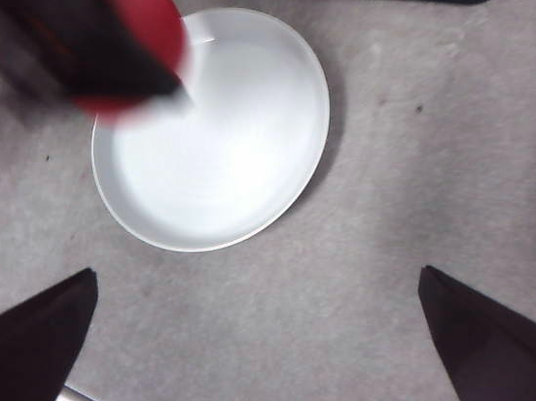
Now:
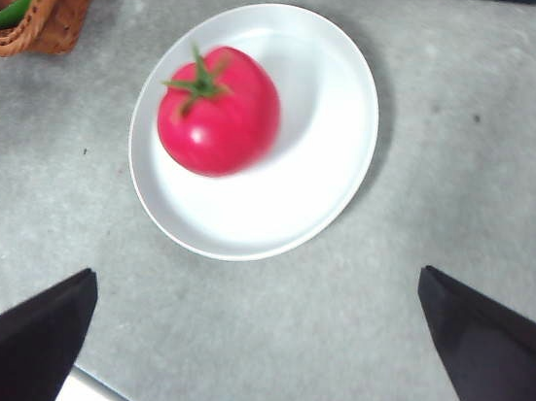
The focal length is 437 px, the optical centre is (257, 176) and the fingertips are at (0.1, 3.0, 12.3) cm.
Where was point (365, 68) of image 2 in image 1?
[317, 66]
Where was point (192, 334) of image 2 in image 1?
[157, 330]
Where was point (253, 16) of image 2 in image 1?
[212, 21]
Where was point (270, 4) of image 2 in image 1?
[228, 10]
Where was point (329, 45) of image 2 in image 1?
[284, 46]
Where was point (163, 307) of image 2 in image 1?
[129, 305]
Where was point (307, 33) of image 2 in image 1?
[263, 36]
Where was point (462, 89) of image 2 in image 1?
[405, 83]
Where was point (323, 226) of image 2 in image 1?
[280, 214]
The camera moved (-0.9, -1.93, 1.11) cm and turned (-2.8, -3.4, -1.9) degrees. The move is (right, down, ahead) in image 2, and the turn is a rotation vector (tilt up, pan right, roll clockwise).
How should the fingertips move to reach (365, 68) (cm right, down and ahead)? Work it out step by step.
In image 1: (317, 66)
Lens distortion: small
With the camera's turn undone = (317, 66) rotated by (2.8, 3.4, 1.9) degrees = (349, 44)
Shift in y = 44 - 68 = -24 px
Pixels from centre = 44 - 176 = -132 px
Depth = (focal length * move down - pixels from centre * move ahead) / shift = (437 * (-1.93) - (-132) * 1.11) / (-24) = (-843.41 - (-146.52)) / (-24) = -696.89 / (-24) = 29.0 cm
Right of the camera = (x - centre x) * depth / focal length = (365 - 257) * 29.0 / 437 = 7.2 cm
Down from the camera = (y - centre y) * depth / focal length = (68 - 176) * 29.0 / 437 = -7.2 cm
From the fingertips = (right, down, depth) - fingertips = (7.2, -7.2, 29.0) - (0.1, 3.0, 12.3) = (7.1, -10.2, 16.7) cm
Between the fingers? no
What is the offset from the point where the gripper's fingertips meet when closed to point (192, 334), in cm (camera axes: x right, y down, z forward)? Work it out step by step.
In image 1: (157, 330)
Lens distortion: small
With the camera's turn undone = (157, 330) rotated by (2.8, 3.4, 1.9) degrees = (181, 302)
Shift in y = 302 - 334 = -32 px
Pixels from centre = 302 - 176 = 126 px
Depth = (focal length * move down - pixels from centre * move ahead) / shift = (437 * (-1.93) - 126 * 1.11) / (-32) = (-843.41 - 139.86) / (-32) = -983.27 / (-32) = 30.7 cm
Right of the camera = (x - centre x) * depth / focal length = (192 - 257) * 30.7 / 437 = -4.6 cm
Down from the camera = (y - centre y) * depth / focal length = (334 - 176) * 30.7 / 437 = 11.1 cm
From the fingertips = (right, down, depth) - fingertips = (-4.6, 11.1, 30.7) - (0.1, 3.0, 12.3) = (-4.7, 8.1, 18.4) cm
Between the fingers? no
